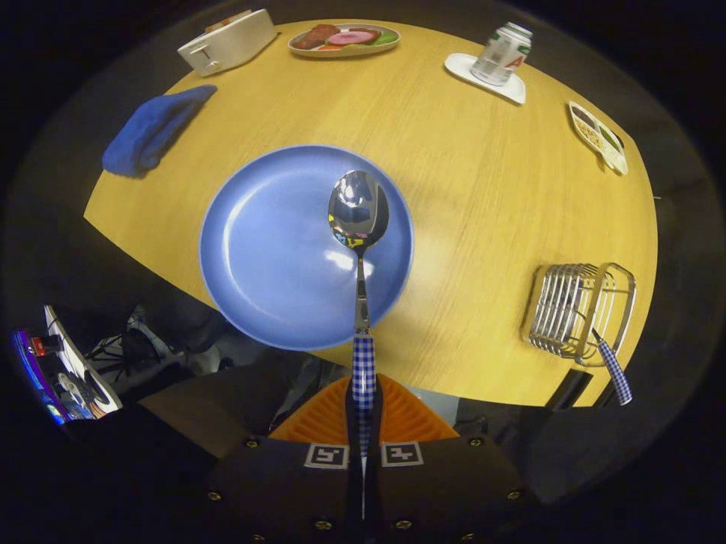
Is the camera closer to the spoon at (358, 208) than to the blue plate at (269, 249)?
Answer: yes
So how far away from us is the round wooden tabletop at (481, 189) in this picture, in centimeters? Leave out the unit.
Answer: 24.0
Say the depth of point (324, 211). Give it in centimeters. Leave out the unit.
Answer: 23.1
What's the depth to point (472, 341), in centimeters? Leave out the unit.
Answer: 23.3
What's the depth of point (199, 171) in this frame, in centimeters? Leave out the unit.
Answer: 24.3
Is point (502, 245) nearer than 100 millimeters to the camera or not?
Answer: no
